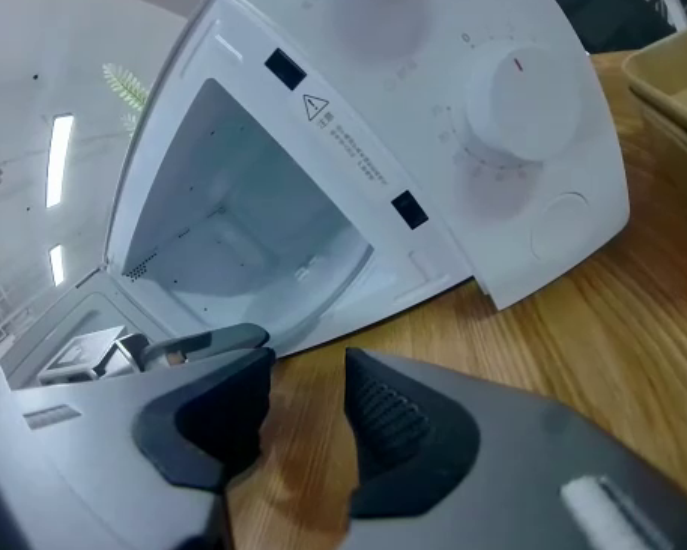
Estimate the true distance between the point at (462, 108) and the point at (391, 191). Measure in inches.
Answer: 2.3 inches.
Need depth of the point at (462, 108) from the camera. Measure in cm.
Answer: 6.2 centimetres.
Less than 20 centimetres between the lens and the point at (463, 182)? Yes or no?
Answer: Yes.
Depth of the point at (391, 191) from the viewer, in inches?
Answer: 4.6 inches.
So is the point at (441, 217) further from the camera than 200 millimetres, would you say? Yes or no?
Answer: No.
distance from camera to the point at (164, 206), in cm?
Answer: 19.2 centimetres.
